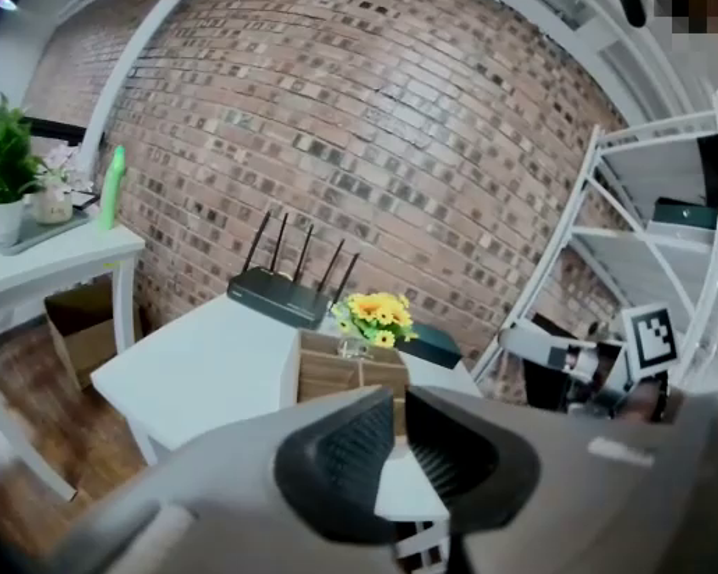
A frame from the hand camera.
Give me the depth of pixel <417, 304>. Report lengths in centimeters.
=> roughly 73.3 centimeters
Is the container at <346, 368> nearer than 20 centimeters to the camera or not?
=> no
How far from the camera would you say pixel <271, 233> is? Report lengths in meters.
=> roughly 0.692 meters
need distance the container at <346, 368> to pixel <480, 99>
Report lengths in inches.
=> roughly 36.4 inches
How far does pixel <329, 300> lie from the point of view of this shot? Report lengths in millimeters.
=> roughly 634 millimeters
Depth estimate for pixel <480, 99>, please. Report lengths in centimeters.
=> roughly 51.3 centimeters
